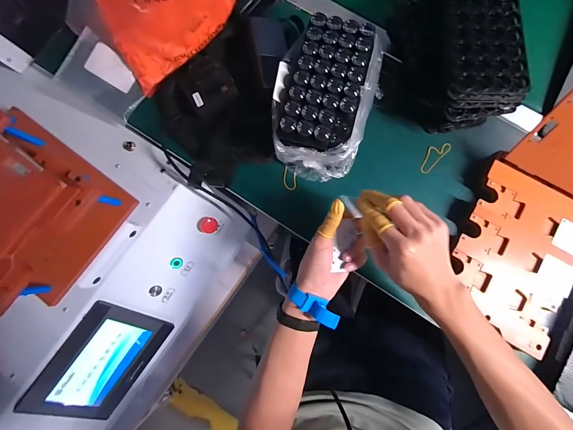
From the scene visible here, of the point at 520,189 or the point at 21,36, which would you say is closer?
the point at 520,189

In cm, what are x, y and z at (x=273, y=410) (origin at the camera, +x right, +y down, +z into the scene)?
(-1.7, 25.7, 40.5)

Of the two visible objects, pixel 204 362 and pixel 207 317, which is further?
pixel 204 362

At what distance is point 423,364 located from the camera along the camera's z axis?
52.9cm

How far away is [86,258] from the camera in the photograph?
1.475ft

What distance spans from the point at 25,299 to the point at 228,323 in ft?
2.150

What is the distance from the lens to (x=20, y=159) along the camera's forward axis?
345 millimetres

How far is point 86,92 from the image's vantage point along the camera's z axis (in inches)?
19.60

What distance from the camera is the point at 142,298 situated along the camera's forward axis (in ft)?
1.757

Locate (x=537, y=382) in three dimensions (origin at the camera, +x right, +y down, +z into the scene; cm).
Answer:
(27.9, 18.5, 32.6)

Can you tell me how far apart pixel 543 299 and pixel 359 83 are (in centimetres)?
40.1

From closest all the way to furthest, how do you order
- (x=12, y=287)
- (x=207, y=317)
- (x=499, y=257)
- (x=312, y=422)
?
(x=12, y=287) → (x=499, y=257) → (x=312, y=422) → (x=207, y=317)

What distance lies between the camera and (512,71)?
0.374 m

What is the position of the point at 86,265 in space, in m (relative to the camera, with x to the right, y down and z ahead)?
(-0.297, 0.074, 0.458)

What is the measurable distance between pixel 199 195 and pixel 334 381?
402 millimetres

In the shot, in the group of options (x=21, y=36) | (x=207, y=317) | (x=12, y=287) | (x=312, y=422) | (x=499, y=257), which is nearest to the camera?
(x=12, y=287)

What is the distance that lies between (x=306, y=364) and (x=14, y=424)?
0.464 m

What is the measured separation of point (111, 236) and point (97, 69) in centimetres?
27.5

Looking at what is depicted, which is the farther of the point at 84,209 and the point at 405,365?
the point at 405,365

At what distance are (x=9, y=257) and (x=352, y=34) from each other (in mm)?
505

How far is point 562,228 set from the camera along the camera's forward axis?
416 millimetres

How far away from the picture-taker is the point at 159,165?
516mm

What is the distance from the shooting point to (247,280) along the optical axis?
105.8cm
